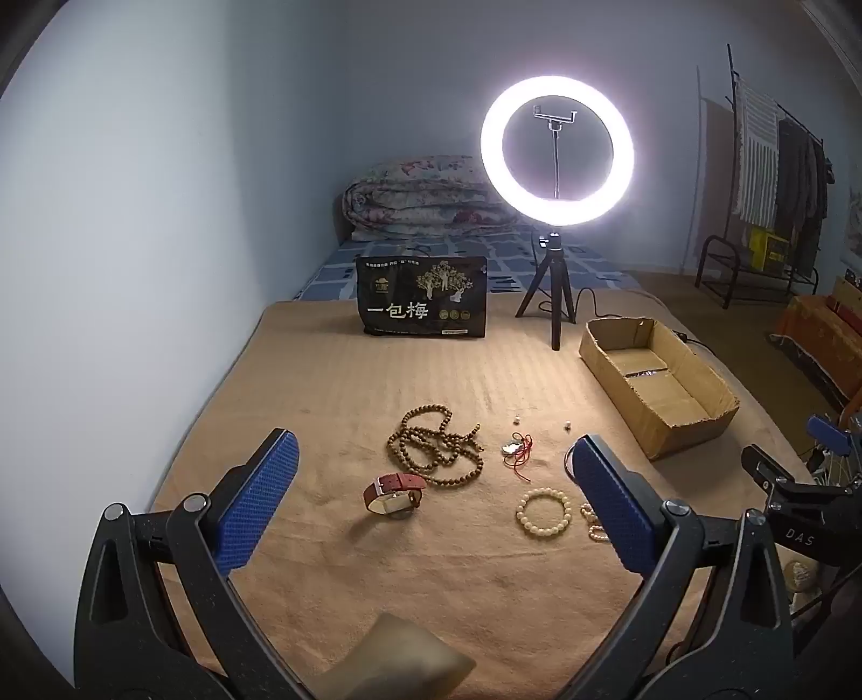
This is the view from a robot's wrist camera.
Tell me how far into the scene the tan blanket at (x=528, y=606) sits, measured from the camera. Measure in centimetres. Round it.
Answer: 22 centimetres
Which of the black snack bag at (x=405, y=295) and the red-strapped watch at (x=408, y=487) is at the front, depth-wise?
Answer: The red-strapped watch
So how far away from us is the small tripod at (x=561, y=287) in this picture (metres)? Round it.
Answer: 0.56 metres
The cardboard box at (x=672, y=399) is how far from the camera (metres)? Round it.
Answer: 0.42 metres
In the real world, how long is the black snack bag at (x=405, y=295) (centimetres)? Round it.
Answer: 23 centimetres
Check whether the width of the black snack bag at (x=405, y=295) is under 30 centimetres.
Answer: Yes
